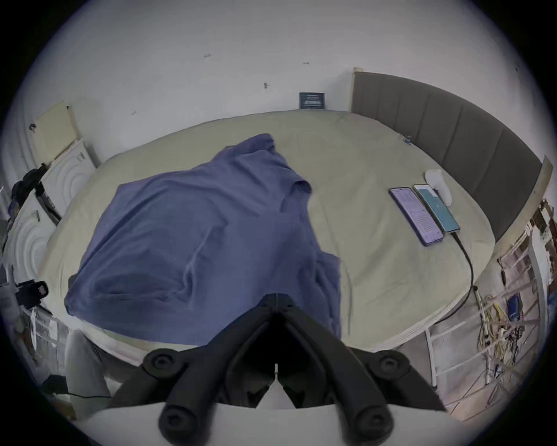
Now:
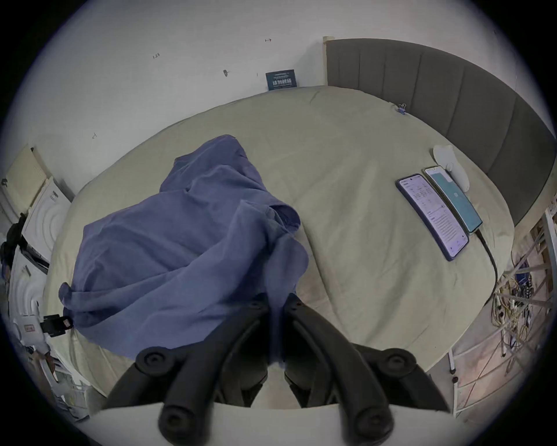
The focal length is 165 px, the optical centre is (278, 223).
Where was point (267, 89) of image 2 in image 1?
[298, 107]
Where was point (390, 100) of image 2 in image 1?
[400, 132]
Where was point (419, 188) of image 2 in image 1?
[406, 196]
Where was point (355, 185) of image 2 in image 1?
[357, 186]
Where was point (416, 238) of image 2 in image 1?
[398, 225]
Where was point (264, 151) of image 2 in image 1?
[296, 155]
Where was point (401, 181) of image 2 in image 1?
[393, 189]
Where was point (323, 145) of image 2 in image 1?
[339, 158]
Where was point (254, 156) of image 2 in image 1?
[288, 157]
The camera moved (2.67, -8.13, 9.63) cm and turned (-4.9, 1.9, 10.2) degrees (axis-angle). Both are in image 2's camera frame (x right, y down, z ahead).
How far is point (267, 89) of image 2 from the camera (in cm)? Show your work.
In image 1: (298, 107)
Lens distortion: too large to triangulate
Depth by eye ≈ 77.1 cm
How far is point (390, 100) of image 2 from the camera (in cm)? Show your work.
In image 1: (400, 132)
Lens distortion: too large to triangulate
Depth by eye ≈ 39.8 cm
